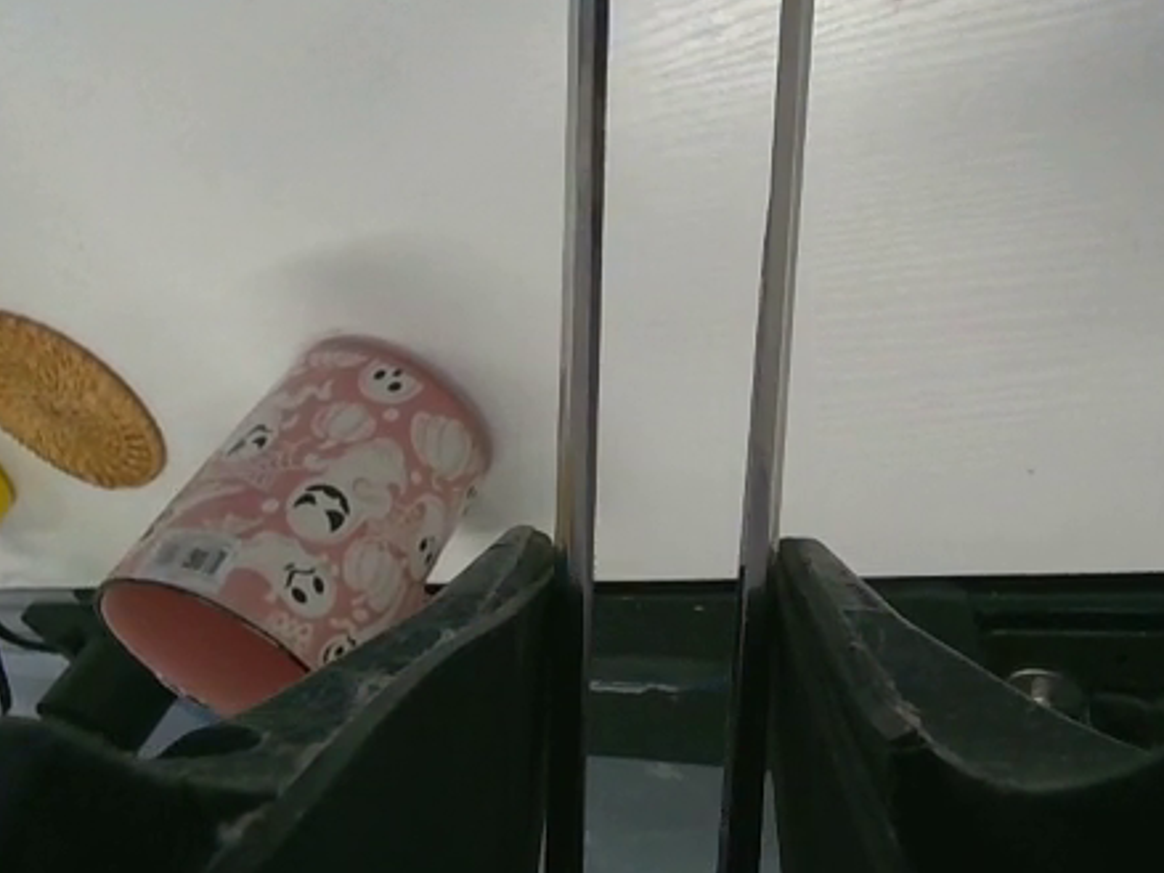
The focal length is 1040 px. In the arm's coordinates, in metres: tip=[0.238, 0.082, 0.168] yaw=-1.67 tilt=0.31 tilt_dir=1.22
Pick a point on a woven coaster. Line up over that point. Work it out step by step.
Woven coaster: pixel (25, 372)
Where the gripper would land: (861, 64)
Offset right in the picture ≈ -0.352 m
Offset up in the picture ≈ -0.196 m
Picture right, in the arm's axes = (cos(yaw), sin(yaw)) = (cos(-1.67), sin(-1.67)) = (-0.099, -0.995)
Picture up, in the arm's axes = (-sin(yaw), cos(yaw)) = (0.995, -0.099)
Move = offset right × picture right + offset up × picture up = -0.352 × (-0.099, -0.995) + (-0.196) × (0.995, -0.099) = (-0.160, 0.370) m
Goal = tip + move = (0.238, 0.082) + (-0.160, 0.370) = (0.078, 0.452) m
Distance to move = √((-0.160)² + 0.370²) = 0.403 m
Lined up already (within 0.02 m)? 0.403 ≥ 0.02, so no
